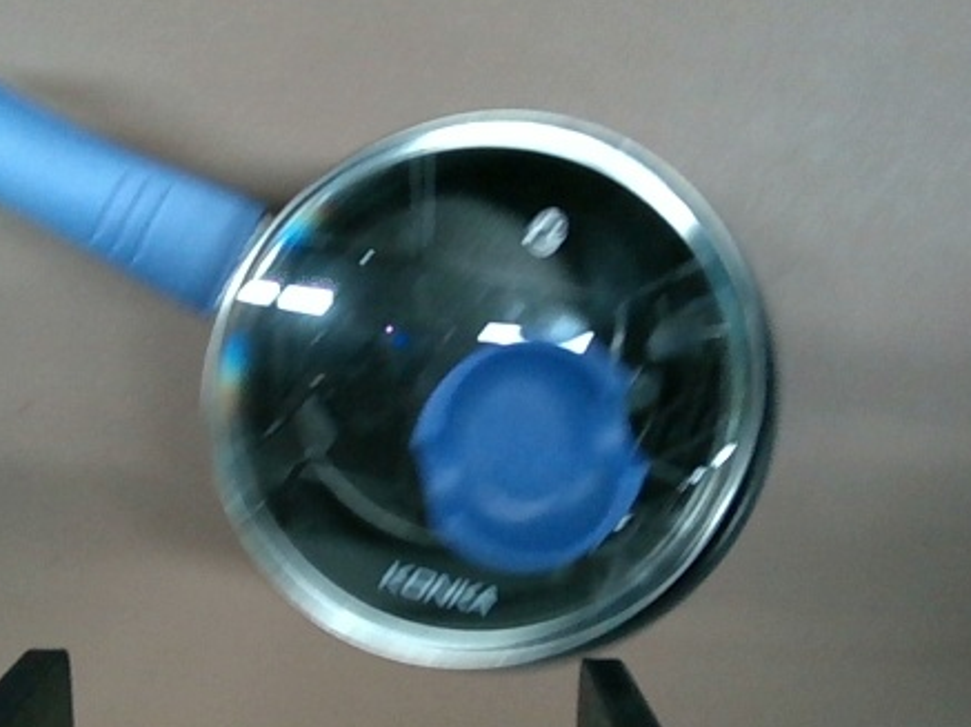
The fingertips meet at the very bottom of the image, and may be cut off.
- up/down move to align with the lid near [489, 372] (tool frame): Up: 59 mm.
- hand lateral shift for the lid near [489, 372]: Right: 38 mm.
- the lid near [489, 372] range from camera: 218 mm.
